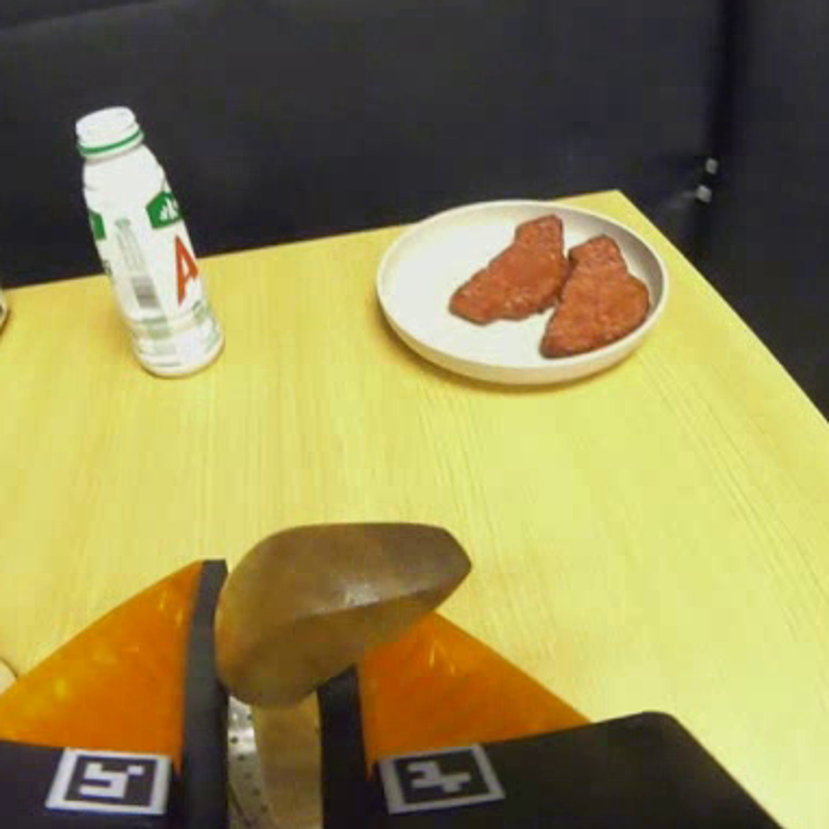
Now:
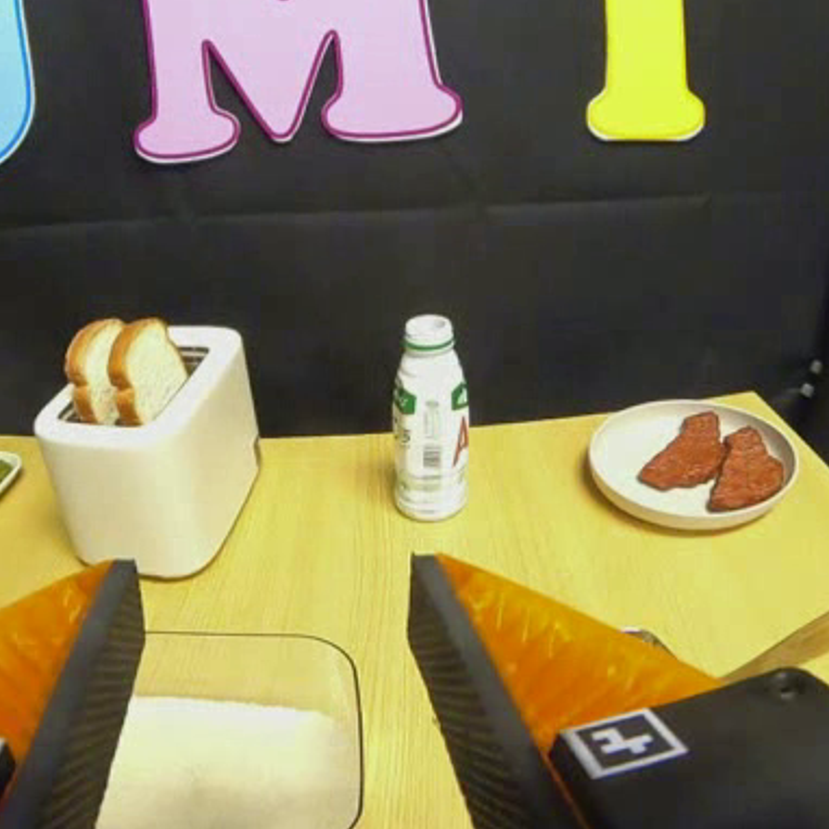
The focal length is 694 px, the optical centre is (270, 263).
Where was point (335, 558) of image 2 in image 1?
[60, 433]
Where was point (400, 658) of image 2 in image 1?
[107, 556]
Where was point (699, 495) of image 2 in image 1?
[530, 332]
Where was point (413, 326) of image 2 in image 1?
[86, 125]
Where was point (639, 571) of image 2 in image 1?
[436, 442]
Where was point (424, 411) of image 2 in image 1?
[116, 233]
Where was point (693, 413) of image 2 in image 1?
[529, 218]
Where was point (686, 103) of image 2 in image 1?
out of view
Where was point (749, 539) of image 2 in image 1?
[596, 395]
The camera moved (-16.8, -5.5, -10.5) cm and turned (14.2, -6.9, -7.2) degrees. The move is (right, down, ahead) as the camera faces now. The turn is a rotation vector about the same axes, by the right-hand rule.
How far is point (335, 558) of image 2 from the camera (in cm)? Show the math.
In image 1: (60, 433)
Lens distortion: too large to triangulate
Estimated depth ≈ 52.0 cm
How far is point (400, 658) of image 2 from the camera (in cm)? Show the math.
In image 1: (107, 556)
Lens distortion: too large to triangulate
Estimated depth ≈ 39.4 cm
